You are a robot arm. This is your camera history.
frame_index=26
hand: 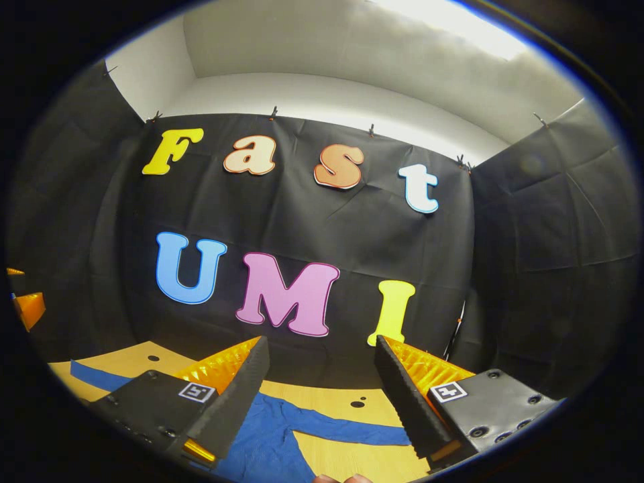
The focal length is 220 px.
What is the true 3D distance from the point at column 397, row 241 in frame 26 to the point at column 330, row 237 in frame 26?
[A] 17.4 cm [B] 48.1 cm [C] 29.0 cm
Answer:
[C]
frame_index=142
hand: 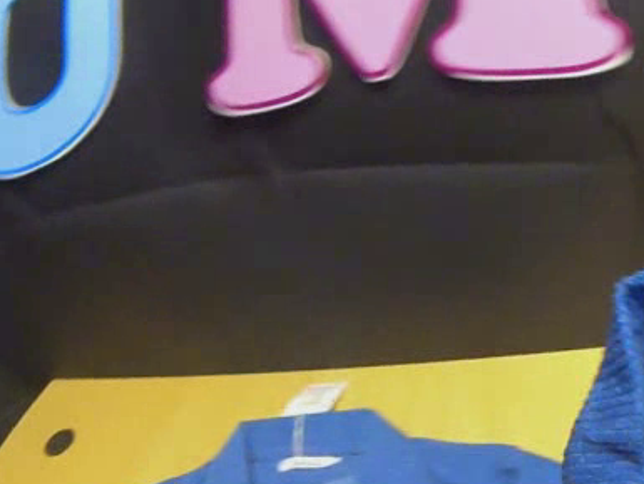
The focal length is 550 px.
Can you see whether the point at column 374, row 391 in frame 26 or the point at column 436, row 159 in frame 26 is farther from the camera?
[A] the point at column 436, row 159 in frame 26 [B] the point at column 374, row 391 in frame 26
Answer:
[A]
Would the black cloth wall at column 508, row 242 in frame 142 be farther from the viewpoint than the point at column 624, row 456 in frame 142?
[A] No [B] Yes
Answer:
[B]
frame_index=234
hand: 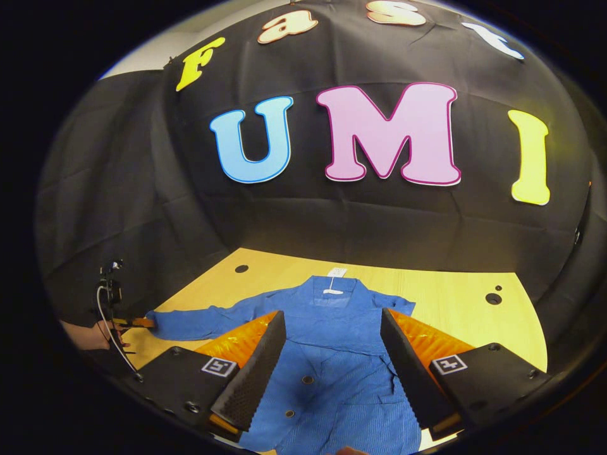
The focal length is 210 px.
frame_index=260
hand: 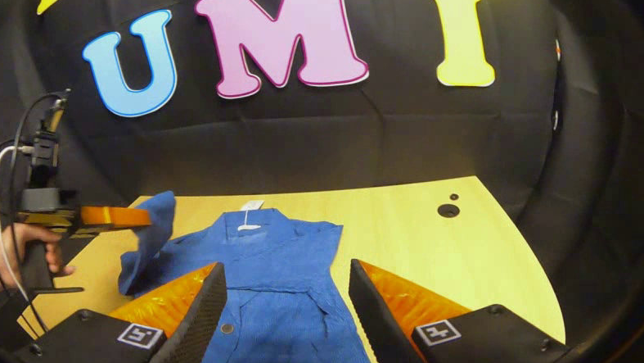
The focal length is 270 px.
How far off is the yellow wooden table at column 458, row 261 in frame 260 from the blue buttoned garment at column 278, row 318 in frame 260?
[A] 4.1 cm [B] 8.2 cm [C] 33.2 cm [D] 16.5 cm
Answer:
[C]
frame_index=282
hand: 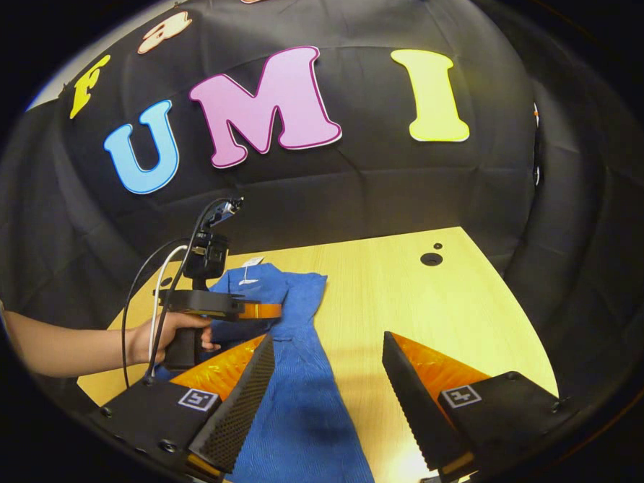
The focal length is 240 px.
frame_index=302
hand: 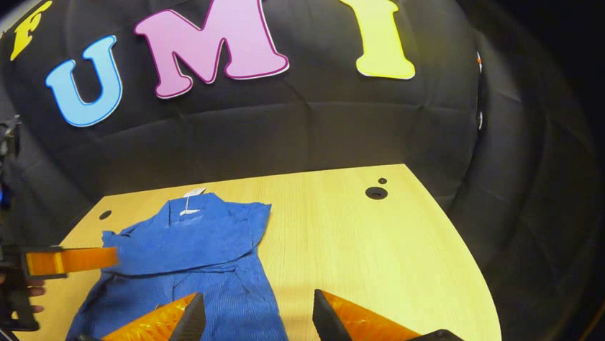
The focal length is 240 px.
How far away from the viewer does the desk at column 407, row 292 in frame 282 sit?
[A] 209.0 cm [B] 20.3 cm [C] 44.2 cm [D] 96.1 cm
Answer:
[C]
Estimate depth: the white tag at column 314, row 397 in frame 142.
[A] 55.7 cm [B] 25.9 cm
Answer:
[A]
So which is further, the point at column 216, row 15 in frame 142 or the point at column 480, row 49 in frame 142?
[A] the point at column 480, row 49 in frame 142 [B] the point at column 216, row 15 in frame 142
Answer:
[B]
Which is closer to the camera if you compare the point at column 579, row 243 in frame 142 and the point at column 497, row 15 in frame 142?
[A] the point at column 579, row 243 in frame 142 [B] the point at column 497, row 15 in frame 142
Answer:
[B]
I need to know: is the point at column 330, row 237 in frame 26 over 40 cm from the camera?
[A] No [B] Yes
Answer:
[B]
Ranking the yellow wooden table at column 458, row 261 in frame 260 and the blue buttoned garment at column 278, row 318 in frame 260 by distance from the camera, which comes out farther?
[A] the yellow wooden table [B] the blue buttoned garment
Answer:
[A]
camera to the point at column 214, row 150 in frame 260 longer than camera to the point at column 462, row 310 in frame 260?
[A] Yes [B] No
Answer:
[A]
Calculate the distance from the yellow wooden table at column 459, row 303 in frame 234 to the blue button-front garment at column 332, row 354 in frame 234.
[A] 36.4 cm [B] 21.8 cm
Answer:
[A]
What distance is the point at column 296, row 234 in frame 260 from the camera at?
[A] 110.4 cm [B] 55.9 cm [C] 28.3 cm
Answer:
[B]
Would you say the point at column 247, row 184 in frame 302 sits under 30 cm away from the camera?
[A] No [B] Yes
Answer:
[A]
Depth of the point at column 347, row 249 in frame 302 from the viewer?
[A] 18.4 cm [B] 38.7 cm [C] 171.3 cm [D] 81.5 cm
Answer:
[B]
